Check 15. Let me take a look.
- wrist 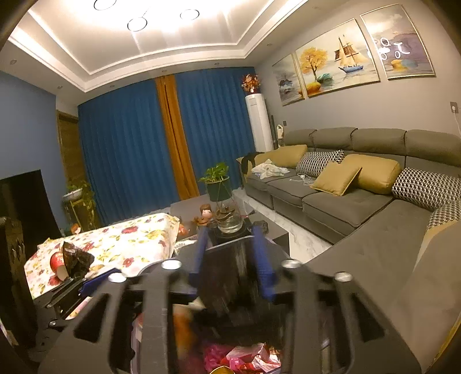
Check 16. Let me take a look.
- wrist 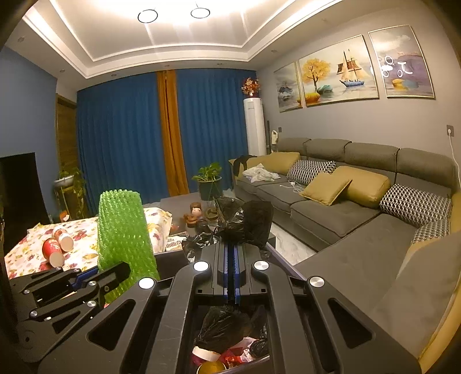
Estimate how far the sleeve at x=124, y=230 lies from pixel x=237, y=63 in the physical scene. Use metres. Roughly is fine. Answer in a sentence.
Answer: A straight line from pixel x=237, y=63 to the sleeve at x=124, y=230 would be 3.5m long.
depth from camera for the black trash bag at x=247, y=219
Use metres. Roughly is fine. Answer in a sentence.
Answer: Looking through the camera, the black trash bag at x=247, y=219 is about 0.1m away.
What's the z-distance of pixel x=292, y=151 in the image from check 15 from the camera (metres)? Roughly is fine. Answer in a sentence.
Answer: The distance from the camera to pixel x=292, y=151 in the image from check 15 is 2.3m.
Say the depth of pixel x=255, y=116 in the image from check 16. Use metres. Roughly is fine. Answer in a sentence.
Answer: The distance from the camera to pixel x=255, y=116 in the image from check 16 is 3.0m.
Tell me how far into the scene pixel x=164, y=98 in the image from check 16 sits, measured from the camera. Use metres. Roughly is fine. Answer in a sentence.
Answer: The image puts pixel x=164, y=98 in the image from check 16 at a depth of 2.7m.
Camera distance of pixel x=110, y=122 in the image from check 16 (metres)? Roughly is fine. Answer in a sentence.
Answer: The range from the camera to pixel x=110, y=122 in the image from check 16 is 2.4m.
